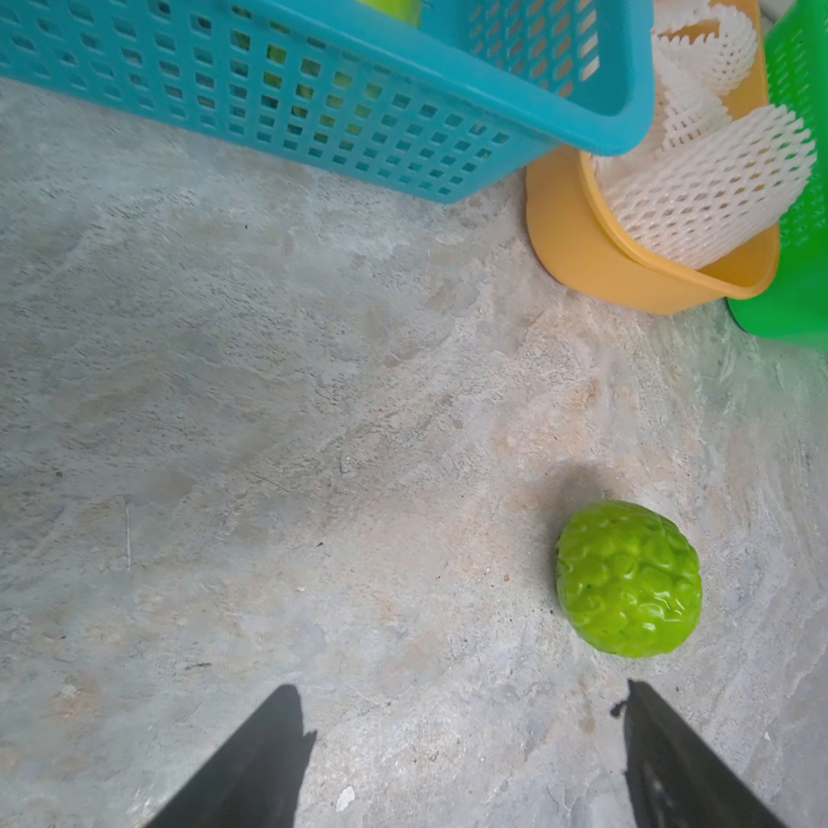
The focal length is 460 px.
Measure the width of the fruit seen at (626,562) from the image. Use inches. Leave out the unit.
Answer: 2.6
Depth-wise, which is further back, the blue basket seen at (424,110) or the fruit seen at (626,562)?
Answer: fruit
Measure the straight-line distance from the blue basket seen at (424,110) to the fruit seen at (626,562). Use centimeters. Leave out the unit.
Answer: 19.6
